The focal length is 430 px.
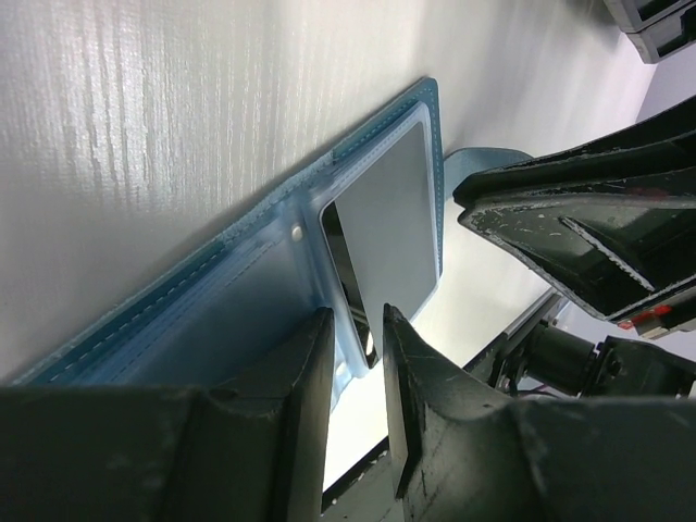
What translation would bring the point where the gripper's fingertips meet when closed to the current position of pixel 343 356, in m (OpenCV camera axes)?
(-0.005, 0.016, 0.010)

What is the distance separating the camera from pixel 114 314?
0.090 metres

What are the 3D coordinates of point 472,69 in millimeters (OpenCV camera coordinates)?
(49, -80, 175)

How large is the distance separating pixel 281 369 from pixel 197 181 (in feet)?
0.152

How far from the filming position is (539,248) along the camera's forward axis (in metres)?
0.168

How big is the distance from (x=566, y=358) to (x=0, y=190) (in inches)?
18.70

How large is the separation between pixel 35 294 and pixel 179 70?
0.051 meters

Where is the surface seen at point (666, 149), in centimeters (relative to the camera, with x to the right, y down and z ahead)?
(11.1, -4.0, 14.9)

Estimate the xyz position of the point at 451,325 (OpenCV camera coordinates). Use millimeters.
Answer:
(63, 41, 273)

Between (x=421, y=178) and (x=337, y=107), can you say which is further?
(x=421, y=178)

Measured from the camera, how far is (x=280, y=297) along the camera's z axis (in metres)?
0.122

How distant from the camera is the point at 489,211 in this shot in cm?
15.4

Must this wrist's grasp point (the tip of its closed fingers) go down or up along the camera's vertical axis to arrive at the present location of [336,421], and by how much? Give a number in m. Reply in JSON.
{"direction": "down", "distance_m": 0.054}

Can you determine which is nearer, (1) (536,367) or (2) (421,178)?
(2) (421,178)

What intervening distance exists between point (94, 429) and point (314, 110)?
100 millimetres

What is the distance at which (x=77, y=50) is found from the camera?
2.77 inches

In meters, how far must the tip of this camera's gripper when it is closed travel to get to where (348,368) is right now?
0.029

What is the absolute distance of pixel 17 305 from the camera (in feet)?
0.251

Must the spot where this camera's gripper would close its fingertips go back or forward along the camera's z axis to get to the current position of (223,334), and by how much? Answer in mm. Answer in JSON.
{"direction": "back", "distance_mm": 40}

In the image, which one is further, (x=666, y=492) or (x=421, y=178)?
(x=421, y=178)

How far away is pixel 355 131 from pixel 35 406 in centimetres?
11.4

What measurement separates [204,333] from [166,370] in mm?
12

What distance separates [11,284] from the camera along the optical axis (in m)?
0.075

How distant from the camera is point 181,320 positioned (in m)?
0.099

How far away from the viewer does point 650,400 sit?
0.033 m

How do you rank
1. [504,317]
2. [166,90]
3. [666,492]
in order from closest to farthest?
[666,492] < [166,90] < [504,317]

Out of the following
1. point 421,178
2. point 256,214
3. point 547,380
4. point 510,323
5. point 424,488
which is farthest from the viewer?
point 547,380
